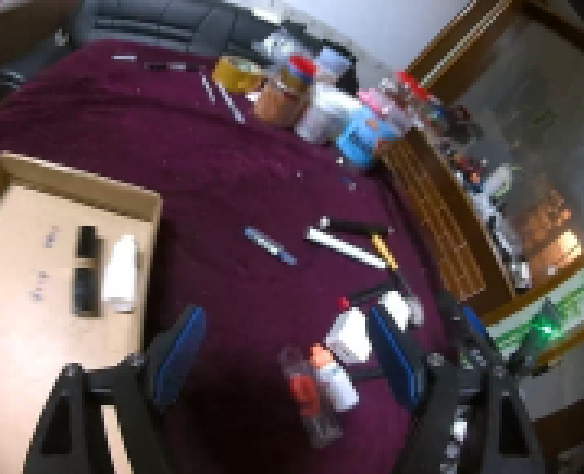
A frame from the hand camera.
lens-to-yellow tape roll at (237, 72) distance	0.398 m
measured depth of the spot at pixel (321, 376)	0.201 m
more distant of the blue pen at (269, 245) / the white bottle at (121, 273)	The blue pen
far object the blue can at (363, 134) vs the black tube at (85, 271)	The blue can
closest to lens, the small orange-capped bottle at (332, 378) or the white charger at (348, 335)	The small orange-capped bottle
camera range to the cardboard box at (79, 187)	0.155 m
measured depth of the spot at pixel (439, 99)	1.127 m
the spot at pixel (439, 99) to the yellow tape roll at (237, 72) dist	1.327 m
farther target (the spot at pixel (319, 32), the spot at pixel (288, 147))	The spot at pixel (319, 32)
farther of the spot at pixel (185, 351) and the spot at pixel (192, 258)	The spot at pixel (192, 258)
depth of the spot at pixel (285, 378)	0.197 m
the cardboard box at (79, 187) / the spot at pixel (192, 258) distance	0.128 m
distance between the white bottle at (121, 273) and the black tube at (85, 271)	0.033 m
